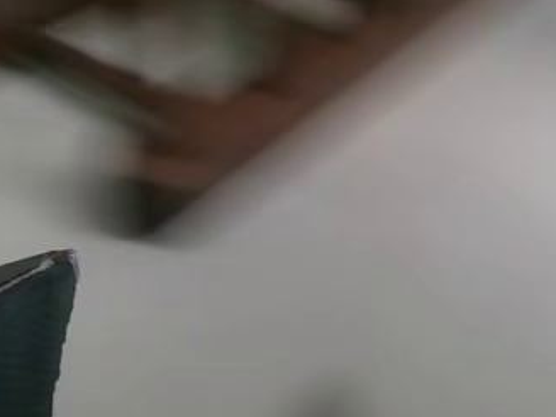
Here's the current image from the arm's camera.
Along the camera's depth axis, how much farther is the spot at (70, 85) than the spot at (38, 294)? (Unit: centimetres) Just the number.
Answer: 11
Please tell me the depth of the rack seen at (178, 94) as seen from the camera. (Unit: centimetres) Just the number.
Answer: 18
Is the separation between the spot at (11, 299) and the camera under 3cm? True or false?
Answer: False.
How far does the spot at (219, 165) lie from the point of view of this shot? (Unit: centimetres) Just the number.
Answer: 18
